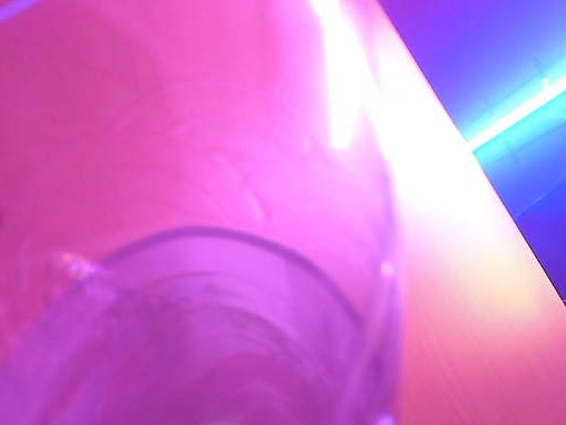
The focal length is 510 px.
[INFO] nearer to lens (the spot at pixel (303, 166) / the spot at pixel (379, 141)): the spot at pixel (303, 166)
[INFO] the spot at pixel (195, 56) distance to camera: 377 mm
[INFO] farther target (the spot at pixel (544, 92), the spot at pixel (231, 1)): the spot at pixel (544, 92)
[INFO] distance the spot at pixel (544, 92) to the spot at pixel (533, 363): 1405 mm
